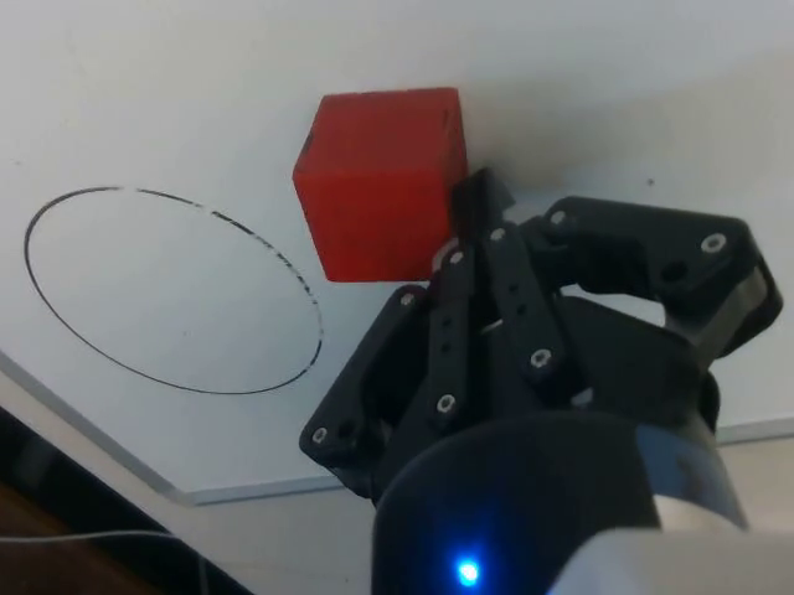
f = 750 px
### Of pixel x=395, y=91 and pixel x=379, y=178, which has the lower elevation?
Pixel x=395, y=91.

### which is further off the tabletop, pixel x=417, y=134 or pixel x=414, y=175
Pixel x=414, y=175.

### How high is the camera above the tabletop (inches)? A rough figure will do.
9in.

